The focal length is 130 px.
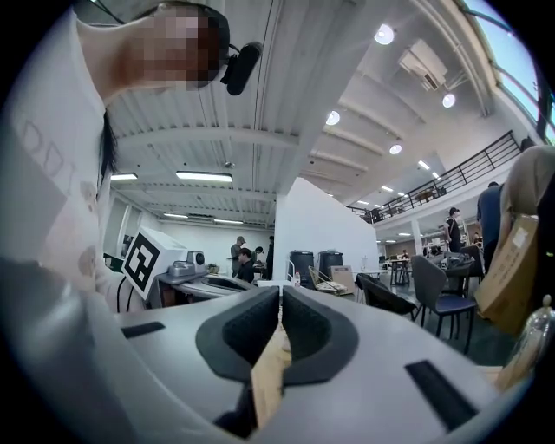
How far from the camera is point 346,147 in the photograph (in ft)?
15.35

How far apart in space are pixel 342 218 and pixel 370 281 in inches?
126.03

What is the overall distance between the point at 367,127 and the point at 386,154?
5.093ft

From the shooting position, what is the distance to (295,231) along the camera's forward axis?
3.10 m

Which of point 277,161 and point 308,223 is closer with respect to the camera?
point 277,161

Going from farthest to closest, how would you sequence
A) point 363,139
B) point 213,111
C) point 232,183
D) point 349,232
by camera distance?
point 363,139, point 349,232, point 232,183, point 213,111

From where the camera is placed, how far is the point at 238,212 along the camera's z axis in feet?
14.51

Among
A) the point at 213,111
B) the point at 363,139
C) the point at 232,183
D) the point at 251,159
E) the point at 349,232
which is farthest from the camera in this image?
the point at 363,139

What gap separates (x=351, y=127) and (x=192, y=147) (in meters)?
5.16

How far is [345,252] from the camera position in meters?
3.44

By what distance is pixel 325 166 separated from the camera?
210.68 inches

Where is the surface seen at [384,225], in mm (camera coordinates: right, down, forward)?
(4548, 148, 4899)

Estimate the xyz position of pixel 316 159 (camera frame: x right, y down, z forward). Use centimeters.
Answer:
(147.6, -254.8, 502.3)

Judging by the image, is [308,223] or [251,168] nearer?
[251,168]

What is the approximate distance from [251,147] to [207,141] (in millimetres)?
736

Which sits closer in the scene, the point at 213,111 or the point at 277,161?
the point at 213,111

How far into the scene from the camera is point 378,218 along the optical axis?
5.38 metres

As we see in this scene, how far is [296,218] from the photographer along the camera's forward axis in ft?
10.53

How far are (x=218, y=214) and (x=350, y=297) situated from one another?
14.917 ft

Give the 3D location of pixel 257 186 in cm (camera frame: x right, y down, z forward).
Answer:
(-58.1, -86.3, 307.8)

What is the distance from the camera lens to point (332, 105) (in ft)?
3.43

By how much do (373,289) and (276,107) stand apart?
2125 mm

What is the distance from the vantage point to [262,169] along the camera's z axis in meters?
2.51
